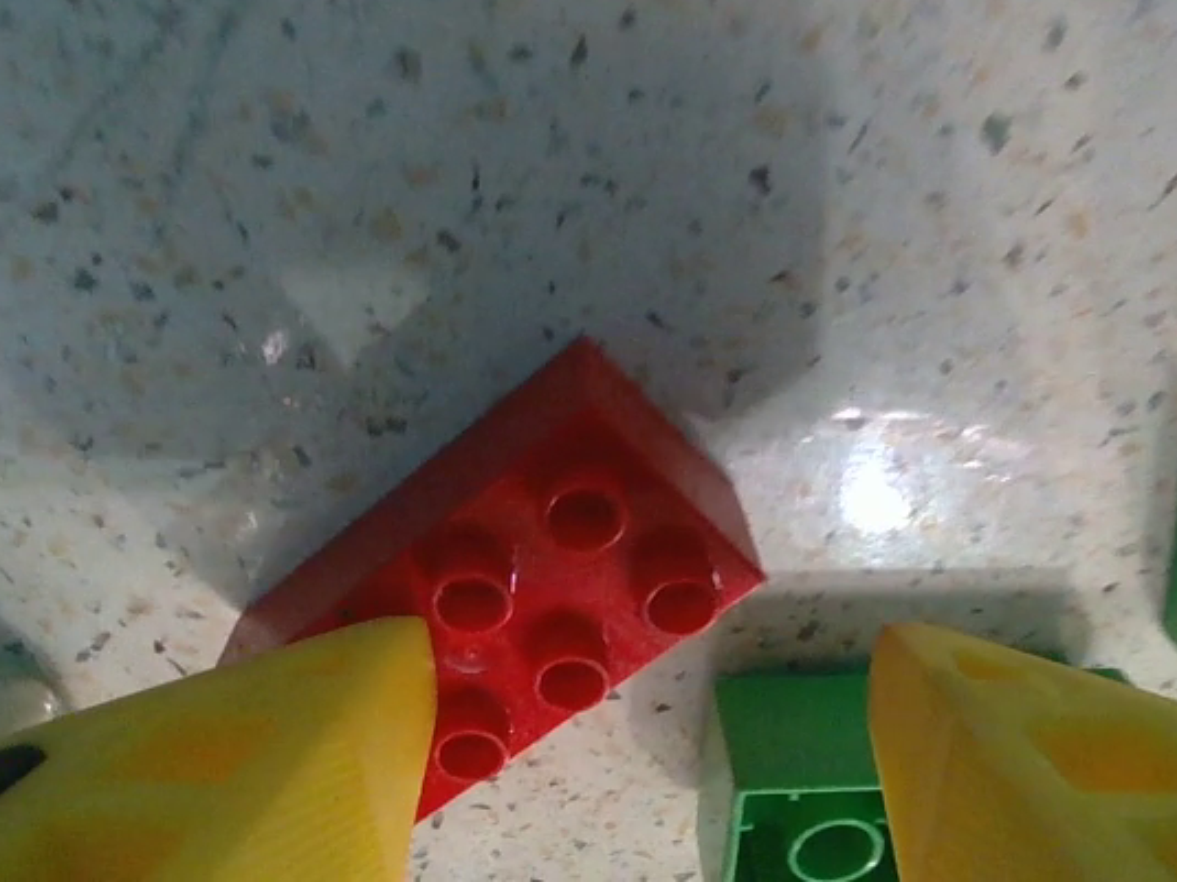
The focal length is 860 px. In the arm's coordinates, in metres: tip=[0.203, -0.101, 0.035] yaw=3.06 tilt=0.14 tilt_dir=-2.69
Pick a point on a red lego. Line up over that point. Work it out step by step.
Red lego: pixel (515, 583)
Where the gripper would land: (645, 640)
Error right in the image ~ -0.015 m
Error up in the image ~ 0.009 m
Image right, in the arm's axes = (cos(yaw), sin(yaw)) = (cos(3.06), sin(3.06)) = (-0.997, 0.082)
Image up, in the arm's axes = (-sin(yaw), cos(yaw)) = (-0.082, -0.997)
Move = error right * image right + error up * image up = -0.015 * (-0.997, 0.082) + 0.009 * (-0.082, -0.997) = (0.014, -0.010) m
Goal = tip + move = (0.203, -0.101) + (0.014, -0.010) = (0.217, -0.111) m
Length of the move = sqrt(0.014**2 + (-0.010)**2) = 0.017 m
Lined up before the move (within 0.02 m)? 0.017 < 0.02, so yes
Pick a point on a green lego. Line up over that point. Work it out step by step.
Green lego: pixel (806, 795)
Where the gripper would land: (645, 640)
Error right in the image ~ 0.023 m
Error up in the image ~ -0.034 m
Image right, in the arm's axes = (cos(yaw), sin(yaw)) = (cos(3.06), sin(3.06)) = (-0.997, 0.082)
Image up, in the arm's axes = (-sin(yaw), cos(yaw)) = (-0.082, -0.997)
Move = error right * image right + error up * image up = 0.023 * (-0.997, 0.082) + (-0.034) * (-0.082, -0.997) = (-0.020, 0.036) m
Goal = tip + move = (0.203, -0.101) + (-0.020, 0.036) = (0.183, -0.065) m
Length of the move = sqrt((-0.020)**2 + 0.036**2) = 0.041 m
Lined up before the move (within 0.02 m)? 0.041 >= 0.02, so no
